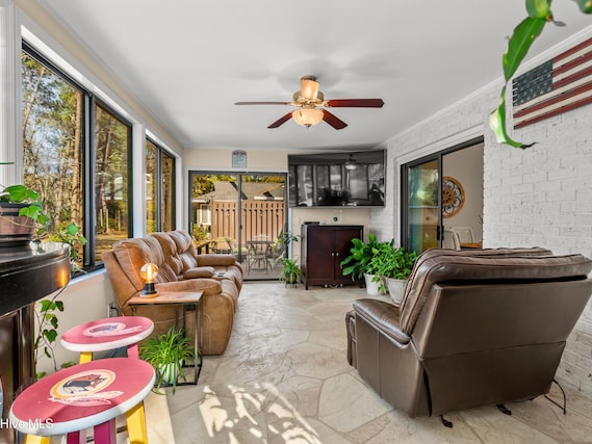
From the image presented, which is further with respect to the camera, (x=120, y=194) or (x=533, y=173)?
(x=120, y=194)

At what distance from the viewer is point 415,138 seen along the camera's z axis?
14.3 feet

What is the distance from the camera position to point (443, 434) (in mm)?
1773

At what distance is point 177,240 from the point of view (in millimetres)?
3977

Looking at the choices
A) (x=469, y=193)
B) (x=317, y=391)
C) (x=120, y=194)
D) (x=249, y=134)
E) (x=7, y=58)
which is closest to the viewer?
(x=7, y=58)

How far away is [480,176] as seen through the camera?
19.2 feet

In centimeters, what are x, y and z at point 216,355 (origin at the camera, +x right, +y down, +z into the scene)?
(-67, 112, 269)

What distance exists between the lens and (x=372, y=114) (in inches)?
151

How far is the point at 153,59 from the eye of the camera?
254cm

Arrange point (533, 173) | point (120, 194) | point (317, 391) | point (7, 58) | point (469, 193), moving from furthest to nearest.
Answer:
point (469, 193), point (120, 194), point (533, 173), point (317, 391), point (7, 58)

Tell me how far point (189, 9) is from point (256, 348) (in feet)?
8.49

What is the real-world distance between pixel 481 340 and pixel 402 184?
363cm

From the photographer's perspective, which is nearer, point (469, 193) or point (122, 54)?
point (122, 54)

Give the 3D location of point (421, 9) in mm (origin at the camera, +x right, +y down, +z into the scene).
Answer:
(766, -1295, 1973)

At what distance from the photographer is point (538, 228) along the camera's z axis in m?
2.53

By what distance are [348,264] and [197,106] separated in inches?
127

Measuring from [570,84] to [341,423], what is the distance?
2739 millimetres

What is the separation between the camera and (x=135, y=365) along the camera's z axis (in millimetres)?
1233

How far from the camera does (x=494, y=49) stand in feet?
7.91

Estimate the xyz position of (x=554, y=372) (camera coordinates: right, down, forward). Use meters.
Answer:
(1.52, 0.89, 1.92)

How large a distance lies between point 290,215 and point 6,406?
4.82 m

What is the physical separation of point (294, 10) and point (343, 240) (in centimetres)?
370

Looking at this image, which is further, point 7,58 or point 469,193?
point 469,193
